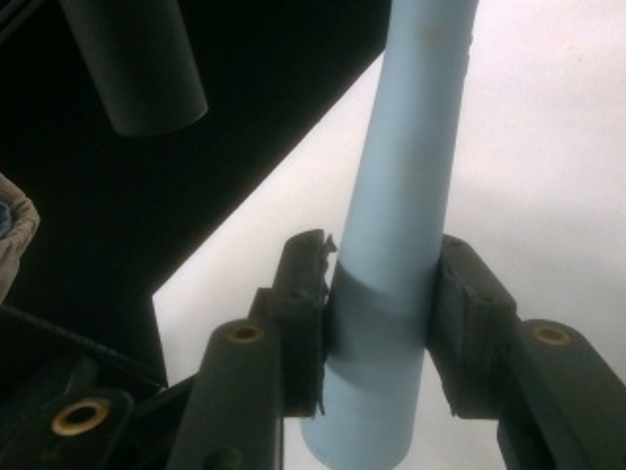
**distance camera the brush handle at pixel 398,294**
~8.3 centimetres

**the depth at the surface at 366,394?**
~8.6 centimetres

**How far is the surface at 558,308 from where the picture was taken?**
~15.7 centimetres

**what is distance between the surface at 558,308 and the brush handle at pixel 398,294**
~10.7 centimetres

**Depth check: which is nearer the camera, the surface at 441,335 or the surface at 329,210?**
The surface at 441,335

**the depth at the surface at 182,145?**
~79.8 centimetres

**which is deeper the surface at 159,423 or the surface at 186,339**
The surface at 186,339

